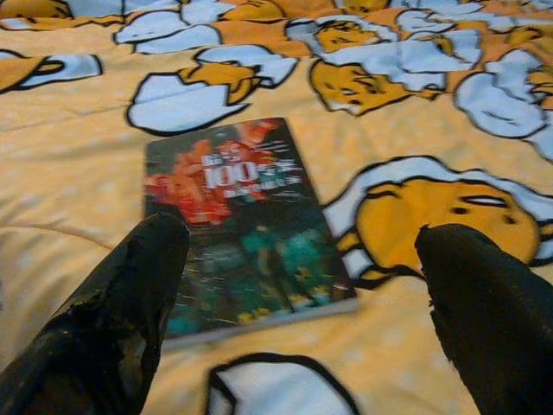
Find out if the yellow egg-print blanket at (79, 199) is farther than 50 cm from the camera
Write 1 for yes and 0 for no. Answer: 0
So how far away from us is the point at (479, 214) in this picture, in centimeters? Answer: 28.3 cm.
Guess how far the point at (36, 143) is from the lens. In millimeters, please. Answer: 330 mm.
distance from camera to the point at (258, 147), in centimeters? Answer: 32.5 cm.
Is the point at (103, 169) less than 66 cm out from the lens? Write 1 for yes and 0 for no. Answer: 1
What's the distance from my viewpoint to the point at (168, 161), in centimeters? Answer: 32.0 cm.
